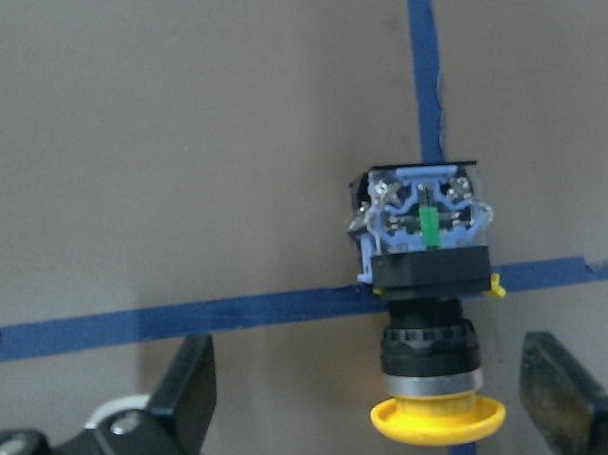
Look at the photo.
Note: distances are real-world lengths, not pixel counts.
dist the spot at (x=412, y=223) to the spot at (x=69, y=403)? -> about 4.4 inches
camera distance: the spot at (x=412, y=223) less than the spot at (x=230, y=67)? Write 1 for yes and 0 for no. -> 1
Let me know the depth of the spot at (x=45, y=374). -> about 6.0 inches
